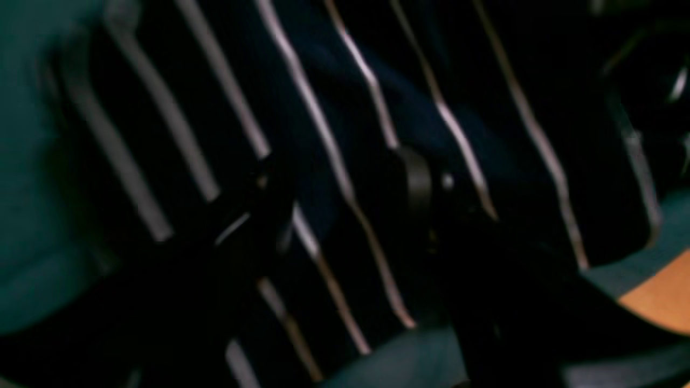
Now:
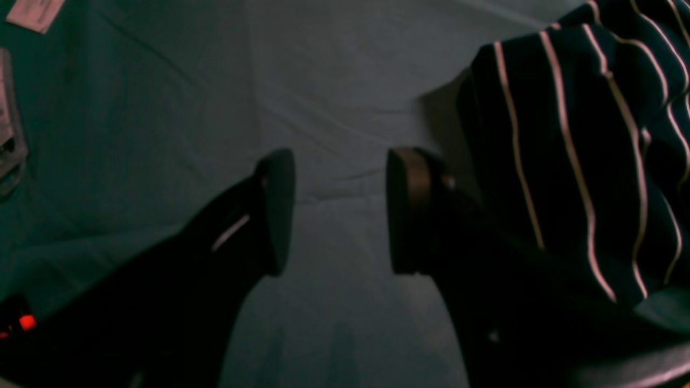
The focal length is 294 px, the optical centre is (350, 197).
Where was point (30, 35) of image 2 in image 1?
out of view
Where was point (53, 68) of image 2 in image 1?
out of view
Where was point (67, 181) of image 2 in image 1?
out of view
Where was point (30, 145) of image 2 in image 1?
out of view
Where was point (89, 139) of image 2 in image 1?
out of view
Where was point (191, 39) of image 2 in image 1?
out of view
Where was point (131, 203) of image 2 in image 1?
out of view
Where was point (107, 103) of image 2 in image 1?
out of view
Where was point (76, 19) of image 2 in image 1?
out of view
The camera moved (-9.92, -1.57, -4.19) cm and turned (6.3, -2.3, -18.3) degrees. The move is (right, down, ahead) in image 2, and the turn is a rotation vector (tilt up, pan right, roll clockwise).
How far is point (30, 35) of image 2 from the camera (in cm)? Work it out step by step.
Match in image 1: out of view, so can't triangulate
Estimated depth ≈ 25.9 cm
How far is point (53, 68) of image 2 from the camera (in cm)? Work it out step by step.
Match in image 1: out of view, so can't triangulate
Estimated depth ≈ 25.1 cm
